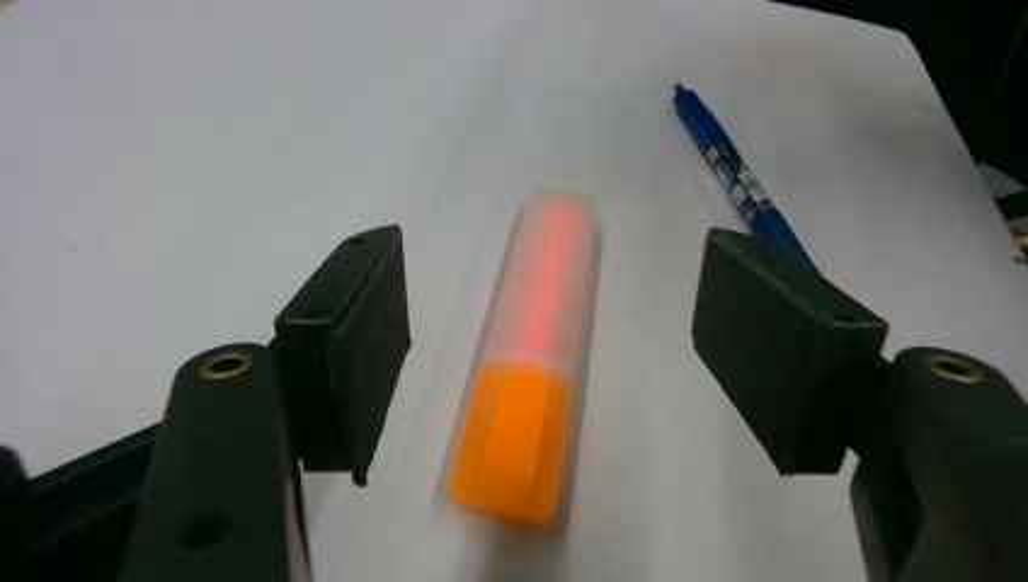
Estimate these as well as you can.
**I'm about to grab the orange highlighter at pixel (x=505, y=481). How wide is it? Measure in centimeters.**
I'd estimate 2.6 cm.

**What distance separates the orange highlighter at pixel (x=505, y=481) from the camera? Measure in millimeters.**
Its depth is about 124 mm.

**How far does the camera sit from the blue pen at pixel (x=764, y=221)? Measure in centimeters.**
Around 19.8 cm.

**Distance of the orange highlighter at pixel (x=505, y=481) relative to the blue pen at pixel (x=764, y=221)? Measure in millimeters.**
Roughly 141 mm in a straight line.

